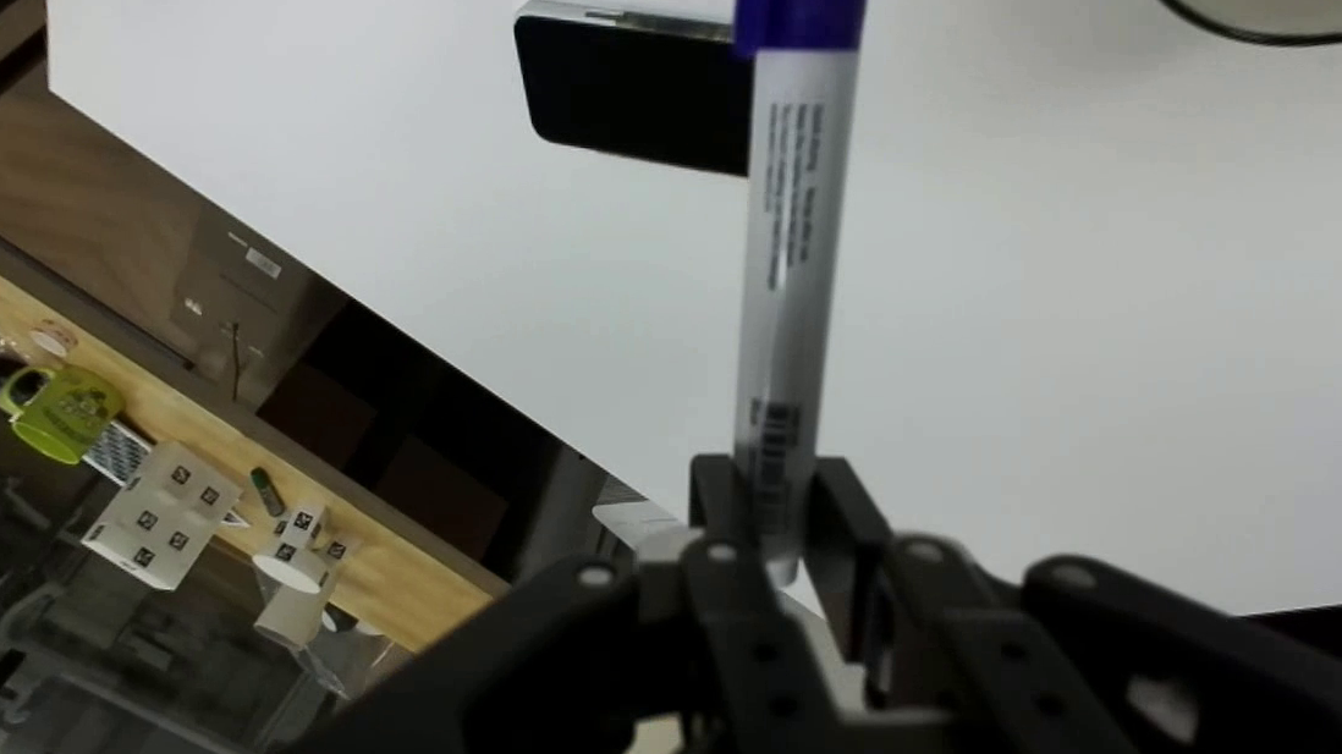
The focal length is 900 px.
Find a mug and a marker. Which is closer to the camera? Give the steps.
Mug: pixel (64, 417), depth ≈ 115.2 cm
Marker: pixel (813, 11), depth ≈ 12.1 cm
Compare the depths: 12.1 < 115.2
Closer: marker
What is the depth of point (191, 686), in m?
4.292
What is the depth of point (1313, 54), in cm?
31.0
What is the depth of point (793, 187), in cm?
13.3
